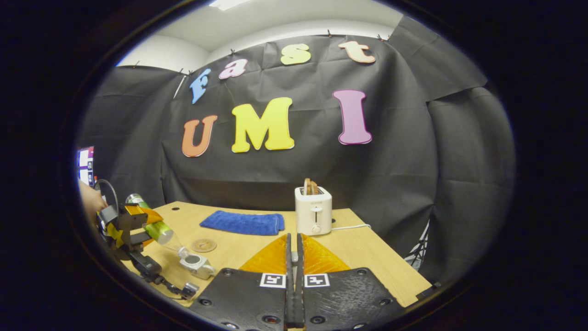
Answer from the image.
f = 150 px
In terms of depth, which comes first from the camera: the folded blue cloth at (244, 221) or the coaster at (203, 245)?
The coaster
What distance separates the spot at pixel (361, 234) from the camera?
424 millimeters
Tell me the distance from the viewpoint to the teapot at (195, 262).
228 millimeters
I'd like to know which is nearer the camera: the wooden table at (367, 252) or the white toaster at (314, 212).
The wooden table
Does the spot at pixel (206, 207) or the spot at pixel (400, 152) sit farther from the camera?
The spot at pixel (206, 207)
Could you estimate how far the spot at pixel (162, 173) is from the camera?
872 millimeters
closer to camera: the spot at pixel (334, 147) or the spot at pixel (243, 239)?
The spot at pixel (243, 239)
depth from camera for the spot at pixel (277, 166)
691 millimeters
